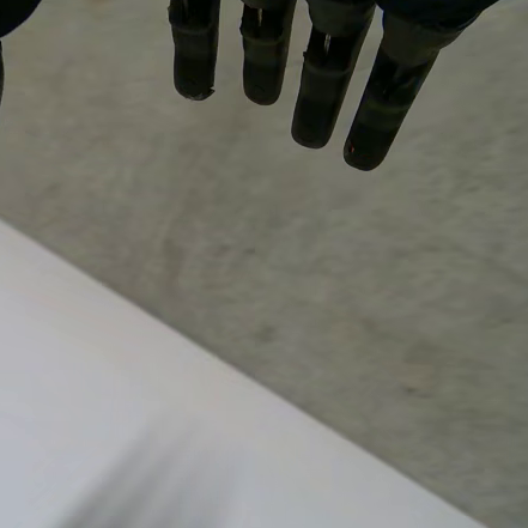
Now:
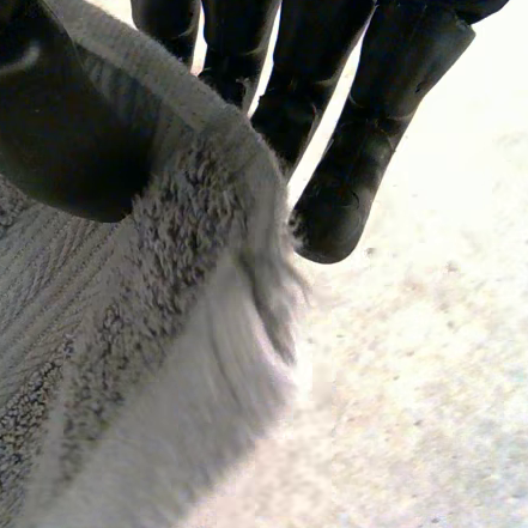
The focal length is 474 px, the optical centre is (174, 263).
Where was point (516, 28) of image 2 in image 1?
out of view
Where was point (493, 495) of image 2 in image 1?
out of view
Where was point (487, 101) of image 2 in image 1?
out of view
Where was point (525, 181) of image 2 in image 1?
out of view
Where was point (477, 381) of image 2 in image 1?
out of view
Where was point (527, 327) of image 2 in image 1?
out of view
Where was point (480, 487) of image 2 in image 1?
out of view
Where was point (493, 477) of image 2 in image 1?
out of view
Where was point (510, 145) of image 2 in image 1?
out of view
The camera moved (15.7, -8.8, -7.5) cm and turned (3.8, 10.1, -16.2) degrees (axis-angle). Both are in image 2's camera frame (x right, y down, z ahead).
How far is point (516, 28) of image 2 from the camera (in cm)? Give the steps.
In image 1: out of view, so can't triangulate
Depth ≈ 59.1 cm
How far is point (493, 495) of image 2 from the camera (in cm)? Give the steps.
In image 1: out of view, so can't triangulate
Depth ≈ 60.8 cm
